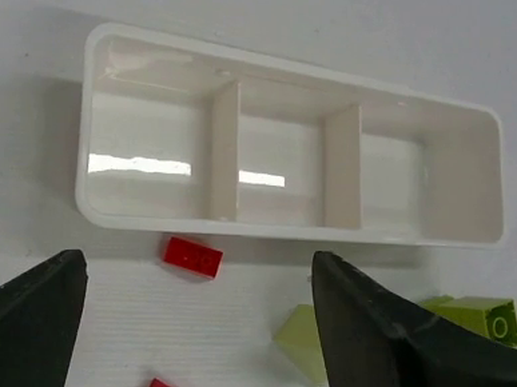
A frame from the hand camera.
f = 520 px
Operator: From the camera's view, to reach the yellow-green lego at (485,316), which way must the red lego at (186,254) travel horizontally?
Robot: right
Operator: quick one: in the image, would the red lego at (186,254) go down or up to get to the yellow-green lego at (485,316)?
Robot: down
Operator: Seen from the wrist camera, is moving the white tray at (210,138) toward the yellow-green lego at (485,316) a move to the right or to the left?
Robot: right
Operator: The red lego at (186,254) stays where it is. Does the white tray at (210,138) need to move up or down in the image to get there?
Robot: down
